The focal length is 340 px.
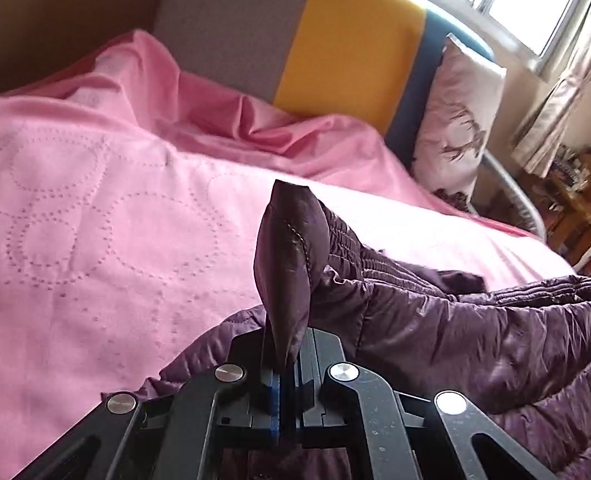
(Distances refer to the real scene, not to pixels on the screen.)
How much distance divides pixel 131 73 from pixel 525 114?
184.7cm

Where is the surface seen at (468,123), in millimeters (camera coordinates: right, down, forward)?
(560, -367, 969)

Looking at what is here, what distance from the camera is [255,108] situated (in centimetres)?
86.0

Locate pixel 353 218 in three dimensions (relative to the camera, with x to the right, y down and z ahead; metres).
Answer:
(0.073, -0.026, 0.431)

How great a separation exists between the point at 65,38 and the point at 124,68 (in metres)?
0.62

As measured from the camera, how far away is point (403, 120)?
103.2 centimetres

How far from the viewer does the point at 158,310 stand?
0.24m

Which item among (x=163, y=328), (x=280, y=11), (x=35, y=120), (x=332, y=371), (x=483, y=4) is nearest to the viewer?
(x=332, y=371)

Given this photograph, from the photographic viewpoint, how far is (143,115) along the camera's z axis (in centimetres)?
66.0

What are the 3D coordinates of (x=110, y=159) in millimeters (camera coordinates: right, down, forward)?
(-199, -85, 327)

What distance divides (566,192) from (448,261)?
1.68 meters

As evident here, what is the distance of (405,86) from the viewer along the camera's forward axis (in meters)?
0.98

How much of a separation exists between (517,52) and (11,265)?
77.96 inches

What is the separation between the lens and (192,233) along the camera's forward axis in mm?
309

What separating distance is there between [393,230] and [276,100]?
624mm

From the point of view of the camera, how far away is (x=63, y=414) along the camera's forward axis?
6.29 inches

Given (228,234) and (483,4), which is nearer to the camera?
(228,234)

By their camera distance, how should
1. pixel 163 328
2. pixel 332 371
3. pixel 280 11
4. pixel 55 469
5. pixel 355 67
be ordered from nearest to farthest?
pixel 55 469
pixel 332 371
pixel 163 328
pixel 280 11
pixel 355 67

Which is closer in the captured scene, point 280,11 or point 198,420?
point 198,420

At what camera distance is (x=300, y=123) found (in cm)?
89.3

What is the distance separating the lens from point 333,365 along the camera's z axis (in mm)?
85

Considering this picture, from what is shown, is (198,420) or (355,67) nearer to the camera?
(198,420)

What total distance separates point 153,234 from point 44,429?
0.19m
